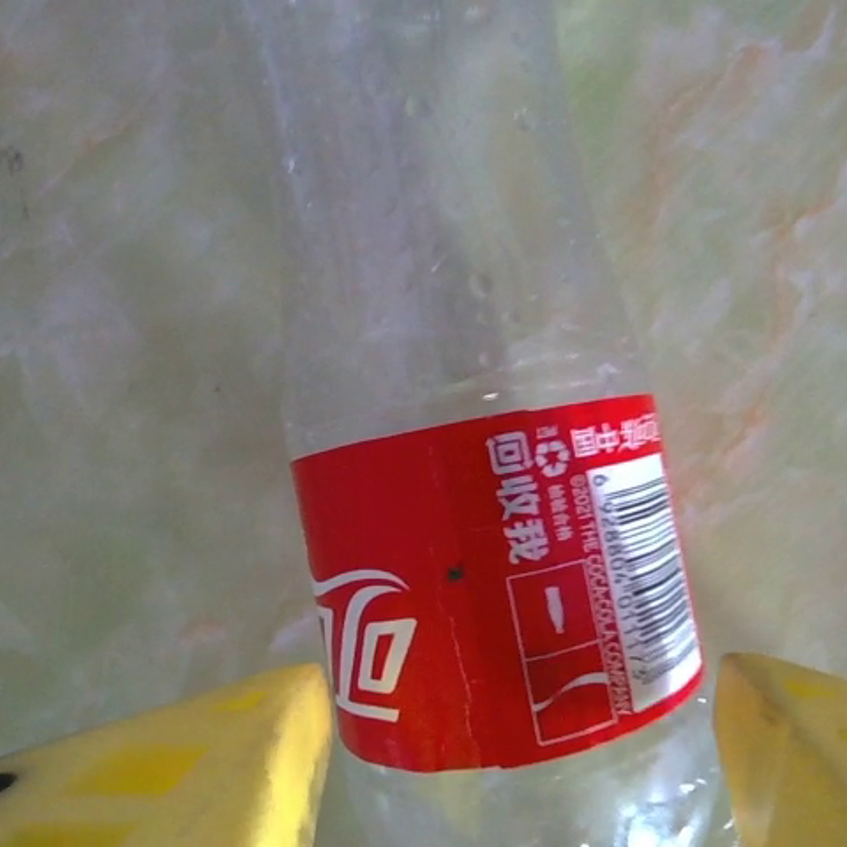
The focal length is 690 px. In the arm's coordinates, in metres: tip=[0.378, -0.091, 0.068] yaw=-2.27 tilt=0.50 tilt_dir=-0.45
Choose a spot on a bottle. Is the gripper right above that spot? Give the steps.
Bottle: at (514, 662)
Going straight down, the gripper lands at: (522, 693)
Offset right in the picture ≈ -0.001 m
Offset up in the picture ≈ 0.006 m
Picture right, in the arm's axes = (cos(yaw), sin(yaw)) = (cos(-2.27), sin(-2.27)) = (-0.644, -0.765)
Picture up, in the arm's axes = (-sin(yaw), cos(yaw)) = (0.765, -0.644)
Move = offset right · picture right + offset up · picture up = -0.001 · (-0.644, -0.765) + 0.006 · (0.765, -0.644) = (0.005, -0.003) m
Target = tip + move = (0.378, -0.091) + (0.005, -0.003) = (0.383, -0.094) m
Distance to move = √(0.005² + (-0.003)²) = 0.006 m
Lined up (within 0.02 m)? 0.006 < 0.02, so yes
